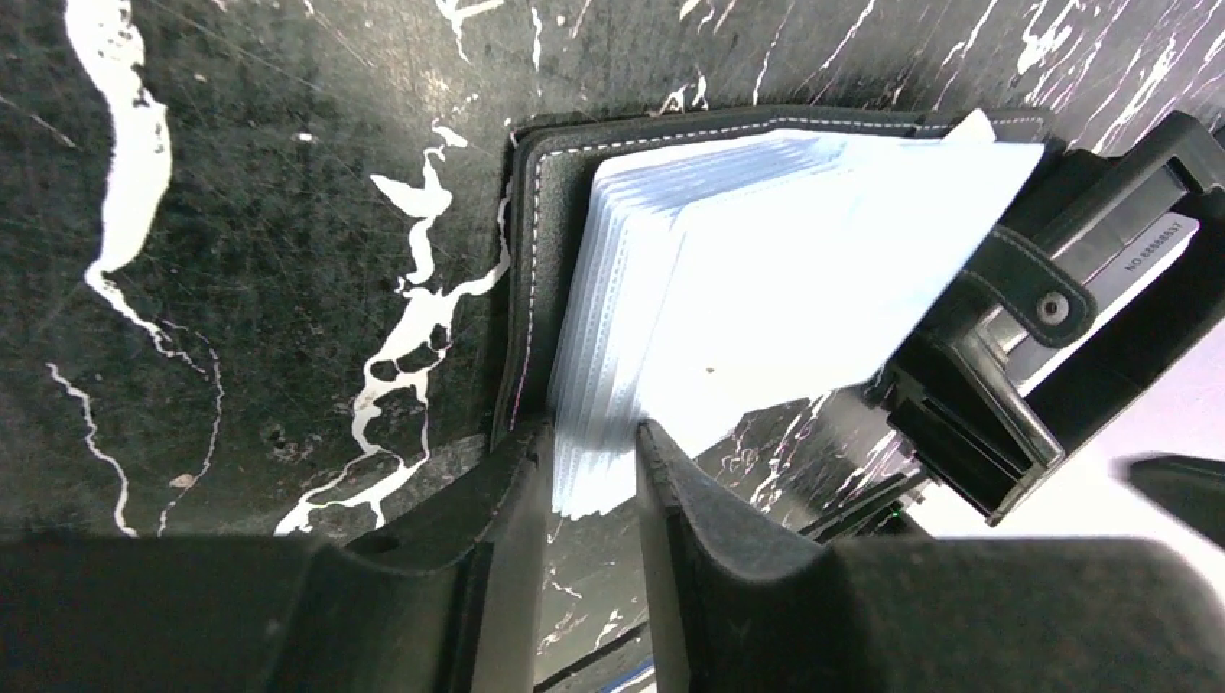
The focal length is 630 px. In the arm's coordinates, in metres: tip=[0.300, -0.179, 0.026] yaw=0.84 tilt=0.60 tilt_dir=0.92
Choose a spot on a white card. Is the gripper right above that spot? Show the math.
White card: at (1156, 249)
Where the gripper would land: (591, 426)
Offset right in the picture ≈ 0.221 m
Offset up in the picture ≈ -0.018 m (measured parallel to the ground, though from here the point appears above the landing spot)
Picture right, in the arm's axes = (cos(yaw), sin(yaw)) = (cos(0.84), sin(0.84)) = (0.667, 0.745)
Picture up, in the arm's axes = (-sin(yaw), cos(yaw)) = (-0.745, 0.667)
Move = offset right × picture right + offset up × picture up = 0.221 × (0.667, 0.745) + (-0.018) × (-0.745, 0.667) = (0.161, 0.153) m
Target = tip + move = (0.300, -0.179) + (0.161, 0.153) = (0.461, -0.026) m
Length of the move = √(0.161² + 0.153²) = 0.222 m
Lined up (within 0.02 m)? 0.222 ≥ 0.02, so no
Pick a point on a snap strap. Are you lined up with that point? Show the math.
Snap strap: at (1033, 282)
Where the gripper would land: (591, 426)
Offset right in the picture ≈ 0.153 m
Offset up in the picture ≈ -0.008 m (measured parallel to the ground, though from here the point appears above the landing spot)
Picture right, in the arm's axes = (cos(yaw), sin(yaw)) = (cos(0.84), sin(0.84)) = (0.667, 0.745)
Picture up, in the arm's axes = (-sin(yaw), cos(yaw)) = (-0.745, 0.667)
Move = offset right × picture right + offset up × picture up = 0.153 × (0.667, 0.745) + (-0.008) × (-0.745, 0.667) = (0.108, 0.109) m
Target = tip + move = (0.300, -0.179) + (0.108, 0.109) = (0.408, -0.070) m
Length of the move = √(0.108² + 0.109²) = 0.153 m
Lined up (within 0.02 m)? 0.153 ≥ 0.02, so no
